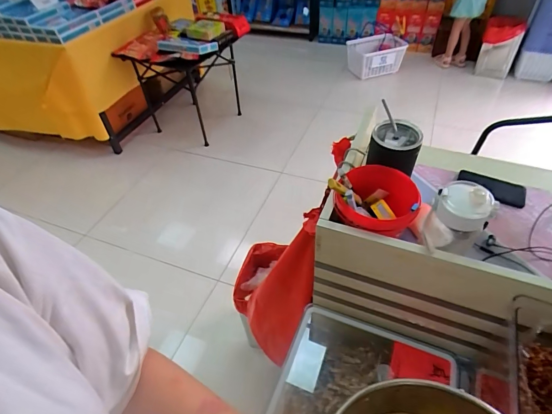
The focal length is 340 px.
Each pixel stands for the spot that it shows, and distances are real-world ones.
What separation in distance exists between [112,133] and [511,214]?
206.7 centimetres

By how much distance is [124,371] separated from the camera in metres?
0.332

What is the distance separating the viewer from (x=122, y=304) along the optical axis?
0.355m

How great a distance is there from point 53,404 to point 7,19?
6.647ft

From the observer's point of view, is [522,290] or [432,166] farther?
[432,166]

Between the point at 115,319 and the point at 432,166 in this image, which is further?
the point at 432,166

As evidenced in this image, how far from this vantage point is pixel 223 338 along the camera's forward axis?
1401 mm

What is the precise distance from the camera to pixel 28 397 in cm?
20.9

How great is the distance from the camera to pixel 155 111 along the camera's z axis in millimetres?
2295

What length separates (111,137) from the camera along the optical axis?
208.0 cm

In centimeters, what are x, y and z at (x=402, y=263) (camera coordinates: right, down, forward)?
(19.9, 8.8, 53.6)

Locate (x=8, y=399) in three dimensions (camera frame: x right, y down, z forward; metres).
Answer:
(-0.155, 0.111, 0.198)

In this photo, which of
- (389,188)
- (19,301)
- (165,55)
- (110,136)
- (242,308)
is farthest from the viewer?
(110,136)

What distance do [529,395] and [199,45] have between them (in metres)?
1.845

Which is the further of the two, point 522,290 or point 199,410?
point 522,290

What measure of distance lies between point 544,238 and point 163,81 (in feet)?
6.857

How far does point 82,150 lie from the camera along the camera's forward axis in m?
2.329

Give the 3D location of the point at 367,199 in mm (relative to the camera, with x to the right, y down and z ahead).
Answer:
(170, -15, 634)

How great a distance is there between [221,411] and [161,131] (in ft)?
7.207

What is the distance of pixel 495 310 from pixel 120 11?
2135mm

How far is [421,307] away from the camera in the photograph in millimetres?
596

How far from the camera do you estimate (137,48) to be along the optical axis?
1.864 meters

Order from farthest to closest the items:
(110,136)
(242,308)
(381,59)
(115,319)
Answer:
(381,59) > (110,136) > (242,308) > (115,319)
